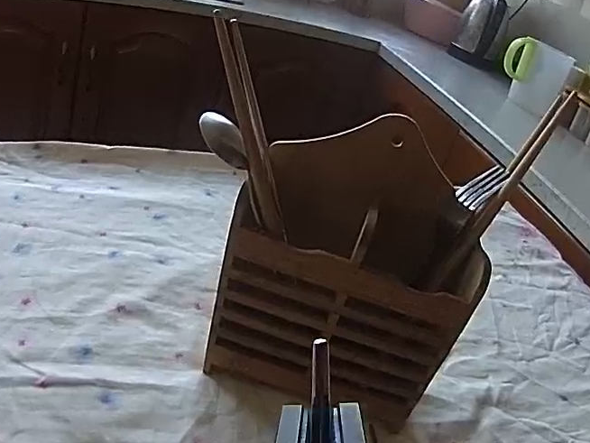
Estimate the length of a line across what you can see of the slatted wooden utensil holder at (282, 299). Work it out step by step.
Physical size ≈ 14.3 cm
Edges: (220, 279), (454, 343)
Apparent size = sqrt((454 - 220)^2 + (343 - 279)^2) = 243 px
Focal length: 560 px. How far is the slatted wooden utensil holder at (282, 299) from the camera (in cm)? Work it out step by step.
Distance = focal length * physical size / apparent size = 560 * 14.3 / 243 = 33.0 cm
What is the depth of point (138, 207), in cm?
49.7
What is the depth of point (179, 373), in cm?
35.8
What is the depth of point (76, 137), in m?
1.266
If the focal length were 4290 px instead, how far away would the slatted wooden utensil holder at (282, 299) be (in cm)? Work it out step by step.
Distance = focal length * physical size / apparent size = 4290 * 14.3 / 243 = 252.5 cm
